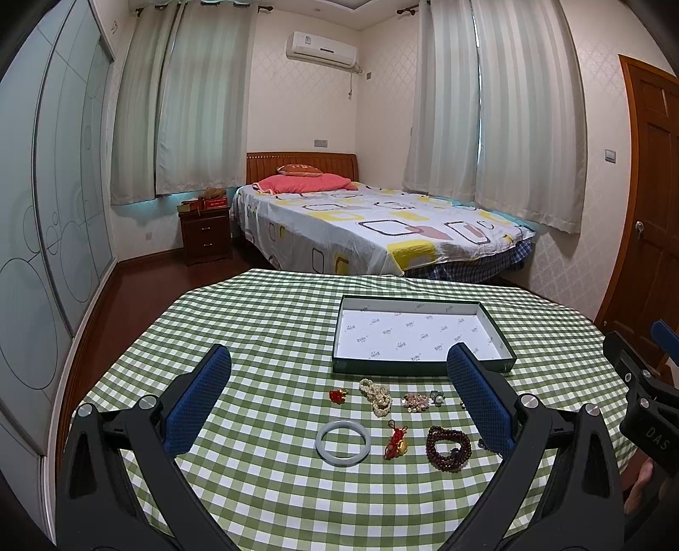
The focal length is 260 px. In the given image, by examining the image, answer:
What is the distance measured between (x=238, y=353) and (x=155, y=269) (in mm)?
2096

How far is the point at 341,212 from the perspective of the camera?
4.234ft

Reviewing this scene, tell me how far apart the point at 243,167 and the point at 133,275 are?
4.699 ft

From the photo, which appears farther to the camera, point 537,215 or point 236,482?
point 537,215

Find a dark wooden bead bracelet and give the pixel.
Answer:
(448, 446)

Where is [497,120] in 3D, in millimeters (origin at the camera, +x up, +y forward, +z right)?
(1125, 1410, 1149)

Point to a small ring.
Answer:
[436,397]

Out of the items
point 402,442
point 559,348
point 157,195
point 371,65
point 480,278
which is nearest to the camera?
point 402,442

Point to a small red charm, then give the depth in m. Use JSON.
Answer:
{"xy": [337, 396], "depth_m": 0.341}

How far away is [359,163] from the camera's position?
116.77 inches

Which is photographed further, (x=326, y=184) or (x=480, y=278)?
(x=326, y=184)

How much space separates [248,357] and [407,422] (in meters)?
0.279

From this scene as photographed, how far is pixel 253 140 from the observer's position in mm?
2277

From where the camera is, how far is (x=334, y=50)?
215.7 centimetres

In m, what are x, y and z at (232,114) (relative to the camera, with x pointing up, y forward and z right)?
(1.486, 1.962, -0.999)

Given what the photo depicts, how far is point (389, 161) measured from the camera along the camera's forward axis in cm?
257.3

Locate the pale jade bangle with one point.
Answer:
[343, 442]

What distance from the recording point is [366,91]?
253.8 cm

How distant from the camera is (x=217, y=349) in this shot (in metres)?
0.098

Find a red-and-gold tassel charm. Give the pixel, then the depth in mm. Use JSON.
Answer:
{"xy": [395, 441], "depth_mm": 267}

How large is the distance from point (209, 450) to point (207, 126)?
250.2 centimetres

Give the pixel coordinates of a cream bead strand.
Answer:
(376, 396)

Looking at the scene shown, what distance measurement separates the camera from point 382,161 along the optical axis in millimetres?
2657
